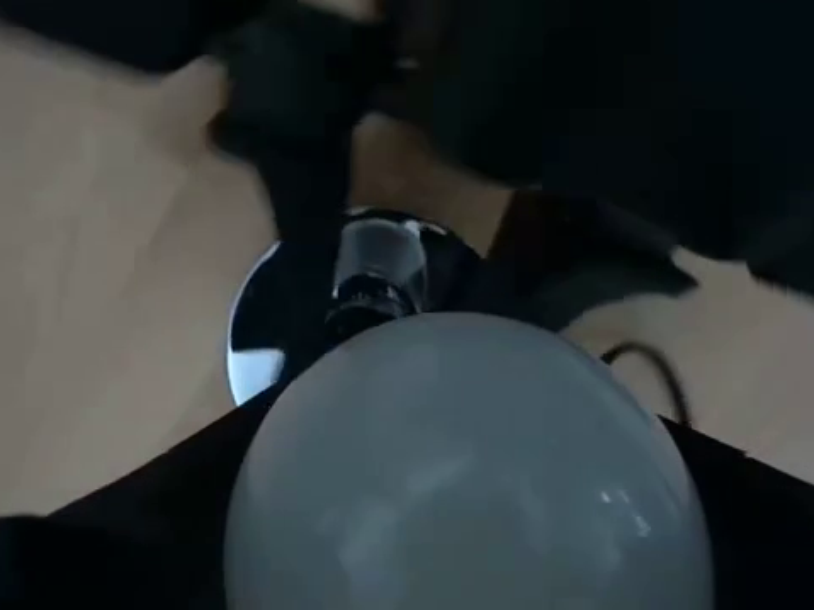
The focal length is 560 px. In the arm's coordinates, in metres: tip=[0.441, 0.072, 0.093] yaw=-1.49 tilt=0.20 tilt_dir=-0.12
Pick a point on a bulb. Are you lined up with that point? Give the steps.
Bulb: at (464, 468)
Spot straight below the gripper: (434, 402)
Gap right in the image ≈ -0.003 m
Gap up in the image ≈ 0.007 m (as if seen from straight overhead; perspective puts the point's pixel below the landing spot)
Image right, in the arm's axes = (cos(yaw), sin(yaw)) = (cos(-1.49), sin(-1.49)) = (0.081, -0.997)
Image up, in the arm's axes = (-sin(yaw), cos(yaw)) = (0.997, 0.081)
Move = gap right × image right + gap up × image up = -0.003 × (0.081, -0.997) + 0.007 × (0.997, 0.081) = (0.007, 0.004) m
New position = tip + move = (0.441, 0.072) + (0.007, 0.004) = (0.448, 0.076) m
Distance to move = √(0.007² + 0.004²) = 0.008 m
Lined up (within 0.02 m)? 0.008 < 0.02, so yes
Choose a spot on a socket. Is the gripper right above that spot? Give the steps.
Socket: at (373, 298)
Spot straight below the gripper: (434, 402)
Gap right in the image ≈ -0.011 m
Gap up in the image ≈ 0.011 m
Image right, in the arm's axes = (cos(yaw), sin(yaw)) = (cos(-1.49), sin(-1.49)) = (0.081, -0.997)
Image up, in the arm's axes = (-sin(yaw), cos(yaw)) = (0.997, 0.081)
Move = gap right × image right + gap up × image up = -0.011 × (0.081, -0.997) + 0.011 × (0.997, 0.081) = (0.010, 0.012) m
New position = tip + move = (0.441, 0.072) + (0.010, 0.012) = (0.451, 0.084) m
Distance to move = √(0.010² + 0.012²) = 0.016 m
Lined up (within 0.02 m)? 0.016 < 0.02, so yes
